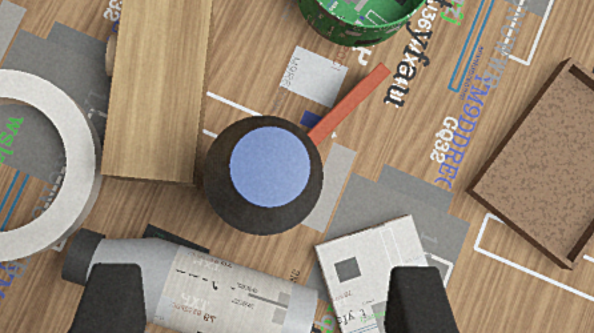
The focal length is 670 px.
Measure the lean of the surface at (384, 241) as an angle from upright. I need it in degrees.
90 degrees
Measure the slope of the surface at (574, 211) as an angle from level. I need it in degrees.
0 degrees
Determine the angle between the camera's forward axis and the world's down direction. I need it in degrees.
7 degrees
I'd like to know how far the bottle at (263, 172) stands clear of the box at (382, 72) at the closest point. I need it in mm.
6 millimetres
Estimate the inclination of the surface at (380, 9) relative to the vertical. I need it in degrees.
90 degrees
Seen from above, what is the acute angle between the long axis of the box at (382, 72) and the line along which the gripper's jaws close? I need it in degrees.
45 degrees
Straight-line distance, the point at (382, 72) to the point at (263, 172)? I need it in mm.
159 millimetres
